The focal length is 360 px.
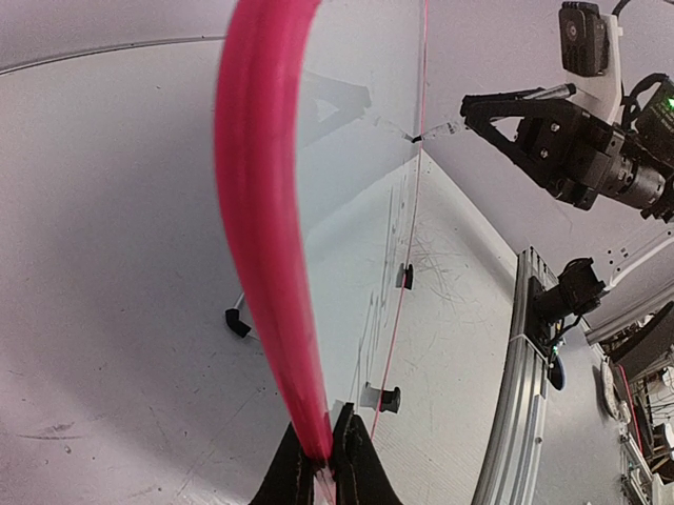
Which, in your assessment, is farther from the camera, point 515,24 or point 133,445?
point 515,24

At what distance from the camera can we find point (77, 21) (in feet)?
1.04

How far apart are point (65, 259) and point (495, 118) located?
1.108 feet

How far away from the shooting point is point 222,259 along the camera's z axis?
0.31m

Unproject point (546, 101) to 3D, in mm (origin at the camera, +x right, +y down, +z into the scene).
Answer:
(150, -99, 202)

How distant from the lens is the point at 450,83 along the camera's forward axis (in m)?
0.67

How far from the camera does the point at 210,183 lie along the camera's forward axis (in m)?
0.35

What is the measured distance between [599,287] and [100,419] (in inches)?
26.63

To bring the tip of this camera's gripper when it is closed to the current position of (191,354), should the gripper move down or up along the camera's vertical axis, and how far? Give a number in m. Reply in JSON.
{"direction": "down", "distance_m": 0.030}

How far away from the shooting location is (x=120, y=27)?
381mm

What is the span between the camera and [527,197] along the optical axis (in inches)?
27.16

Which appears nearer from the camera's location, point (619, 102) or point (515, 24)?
point (619, 102)

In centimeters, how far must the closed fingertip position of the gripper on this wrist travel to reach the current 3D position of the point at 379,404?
24.6

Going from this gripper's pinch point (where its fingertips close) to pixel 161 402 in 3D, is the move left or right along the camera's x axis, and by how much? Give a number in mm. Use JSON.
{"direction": "left", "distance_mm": 116}

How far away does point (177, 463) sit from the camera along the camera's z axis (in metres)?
0.20

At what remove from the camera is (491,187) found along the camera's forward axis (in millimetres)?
717

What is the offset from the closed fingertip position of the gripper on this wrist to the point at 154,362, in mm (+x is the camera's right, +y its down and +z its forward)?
(-125, 32, 135)

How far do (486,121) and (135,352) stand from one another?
29.5 cm

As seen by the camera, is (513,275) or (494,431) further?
(513,275)

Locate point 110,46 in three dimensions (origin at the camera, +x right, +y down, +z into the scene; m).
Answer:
(-0.307, -0.281, 0.387)

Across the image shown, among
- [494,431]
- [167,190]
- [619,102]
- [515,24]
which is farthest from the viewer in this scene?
[515,24]

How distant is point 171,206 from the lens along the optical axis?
310 millimetres

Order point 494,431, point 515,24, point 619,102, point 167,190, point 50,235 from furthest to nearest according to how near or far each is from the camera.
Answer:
point 515,24, point 494,431, point 167,190, point 50,235, point 619,102

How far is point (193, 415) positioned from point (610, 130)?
0.35 meters

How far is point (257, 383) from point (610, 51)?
36.4 centimetres

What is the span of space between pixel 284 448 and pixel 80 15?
0.52 m

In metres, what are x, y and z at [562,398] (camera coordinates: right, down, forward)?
(0.419, 0.272, 0.506)
